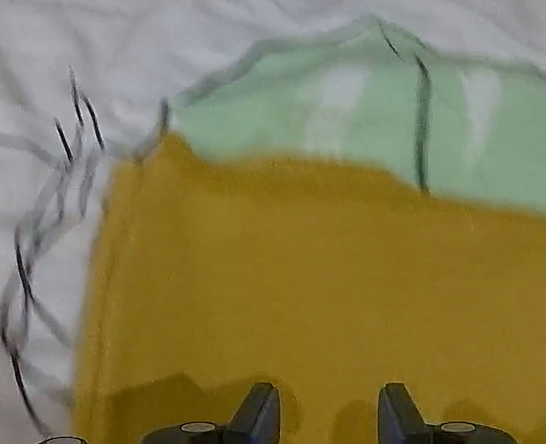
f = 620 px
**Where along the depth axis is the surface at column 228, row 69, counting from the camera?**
0.301 m

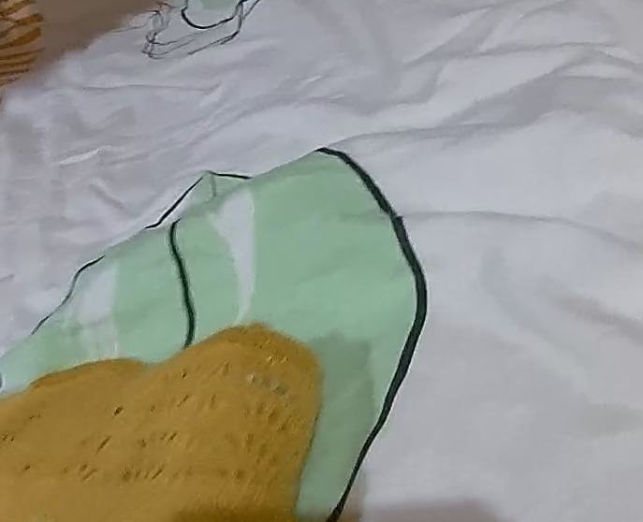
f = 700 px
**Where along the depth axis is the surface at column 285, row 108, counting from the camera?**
0.352 m

